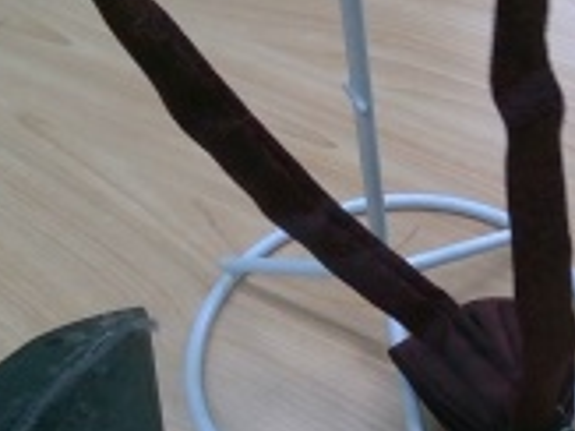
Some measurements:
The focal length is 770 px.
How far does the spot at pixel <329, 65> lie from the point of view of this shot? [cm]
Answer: 38.4 centimetres
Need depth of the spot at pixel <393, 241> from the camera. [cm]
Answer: 28.7 centimetres
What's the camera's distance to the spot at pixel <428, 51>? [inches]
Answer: 15.0 inches
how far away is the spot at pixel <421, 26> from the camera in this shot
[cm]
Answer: 39.9 centimetres
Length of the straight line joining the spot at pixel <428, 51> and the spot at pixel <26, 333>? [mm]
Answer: 219 millimetres
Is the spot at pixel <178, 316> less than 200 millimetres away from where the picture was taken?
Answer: no
